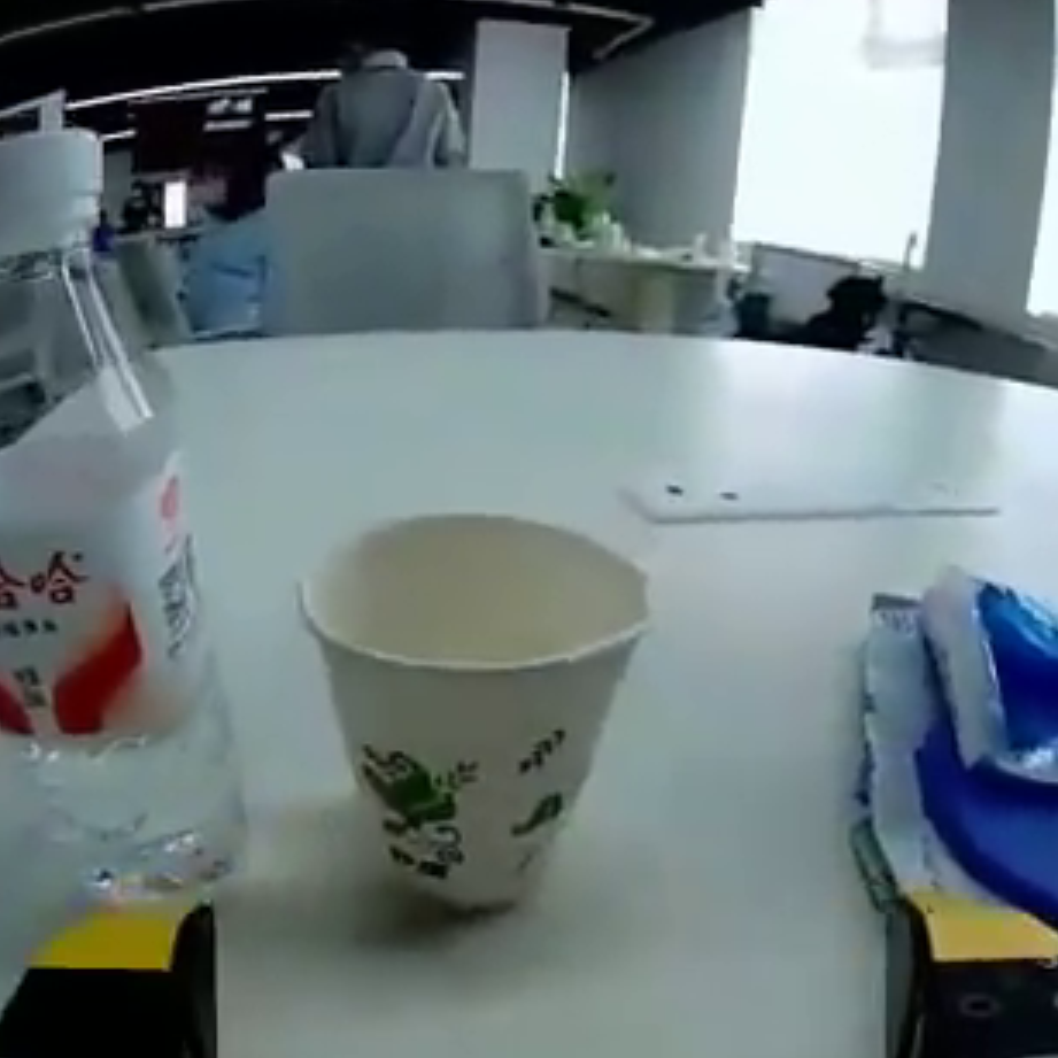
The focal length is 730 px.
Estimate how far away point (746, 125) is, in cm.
358.5
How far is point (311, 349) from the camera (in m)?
0.77
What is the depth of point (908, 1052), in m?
0.07
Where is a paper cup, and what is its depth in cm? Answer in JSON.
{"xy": [477, 635], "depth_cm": 18.3}
